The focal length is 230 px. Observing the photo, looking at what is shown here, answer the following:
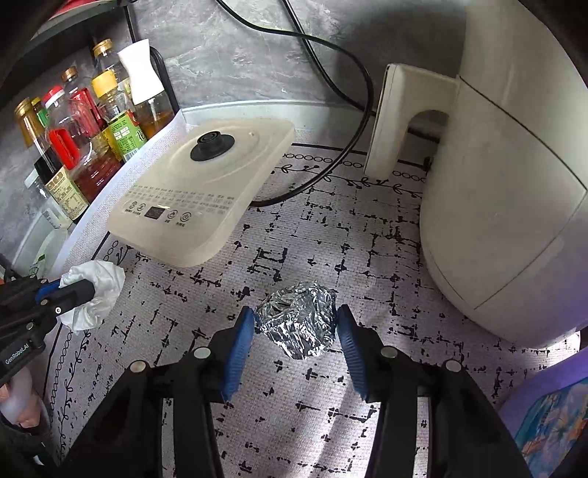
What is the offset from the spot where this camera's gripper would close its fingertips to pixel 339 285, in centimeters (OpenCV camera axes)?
(3.2, -1.2, 3.3)

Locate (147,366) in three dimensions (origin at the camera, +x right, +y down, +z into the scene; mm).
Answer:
(-56, 44, 65)

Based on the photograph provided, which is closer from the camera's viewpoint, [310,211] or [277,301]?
[277,301]

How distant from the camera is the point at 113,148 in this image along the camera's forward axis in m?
0.225

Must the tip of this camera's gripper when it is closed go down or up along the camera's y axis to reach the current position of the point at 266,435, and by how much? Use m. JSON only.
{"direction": "down", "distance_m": 0.078}

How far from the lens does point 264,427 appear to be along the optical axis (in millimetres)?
110

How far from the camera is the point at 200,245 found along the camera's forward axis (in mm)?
157

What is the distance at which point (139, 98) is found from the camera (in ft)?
0.689

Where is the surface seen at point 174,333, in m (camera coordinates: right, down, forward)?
(-0.092, 0.063, 0.149)

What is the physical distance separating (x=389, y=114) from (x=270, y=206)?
0.442ft

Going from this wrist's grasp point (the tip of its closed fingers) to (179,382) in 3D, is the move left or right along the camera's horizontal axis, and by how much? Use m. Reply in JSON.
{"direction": "left", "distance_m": 0.040}

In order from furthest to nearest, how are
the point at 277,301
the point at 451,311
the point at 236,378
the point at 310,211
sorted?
1. the point at 310,211
2. the point at 451,311
3. the point at 277,301
4. the point at 236,378

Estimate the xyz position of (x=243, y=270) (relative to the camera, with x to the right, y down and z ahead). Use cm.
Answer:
(-4.0, 1.5, 17.5)

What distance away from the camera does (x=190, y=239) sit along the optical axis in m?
0.160

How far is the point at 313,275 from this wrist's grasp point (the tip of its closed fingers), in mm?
45

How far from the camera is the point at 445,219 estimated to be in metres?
0.121

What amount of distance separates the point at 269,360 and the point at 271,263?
74mm

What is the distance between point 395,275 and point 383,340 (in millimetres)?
52

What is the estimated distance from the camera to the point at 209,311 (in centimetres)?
15.8

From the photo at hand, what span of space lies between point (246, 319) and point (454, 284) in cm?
13.2

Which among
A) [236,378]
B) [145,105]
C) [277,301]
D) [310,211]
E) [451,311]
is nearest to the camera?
[236,378]

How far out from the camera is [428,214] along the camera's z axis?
0.482 feet

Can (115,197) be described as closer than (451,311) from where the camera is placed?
No

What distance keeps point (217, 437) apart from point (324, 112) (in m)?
0.340

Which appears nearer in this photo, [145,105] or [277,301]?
[277,301]

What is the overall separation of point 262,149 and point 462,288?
22.4 centimetres

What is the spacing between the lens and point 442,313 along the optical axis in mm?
139
